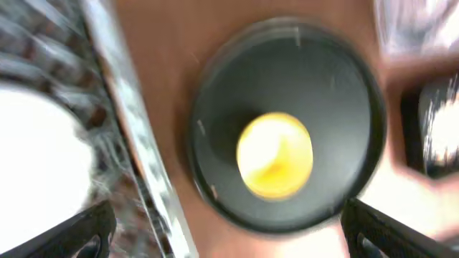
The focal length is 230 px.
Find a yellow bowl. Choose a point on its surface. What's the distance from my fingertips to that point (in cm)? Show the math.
Where the fingertips would meet: pixel (227, 211), depth ≈ 9.5 cm
Yellow bowl: pixel (275, 145), depth ≈ 39.1 cm
Ahead = object depth − fingertip depth = 39.1 − 9.5 = 29.6 cm
Right of the fingertips ≈ 7.6 cm
Down from the fingertips ≈ -0.6 cm
Straight-line distance = √(ahead² + right² + down²) = √(29.6² + 7.6² + (-0.6)²) = 30.6 cm
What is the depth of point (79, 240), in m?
0.073
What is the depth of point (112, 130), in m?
0.325
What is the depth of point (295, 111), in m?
0.395
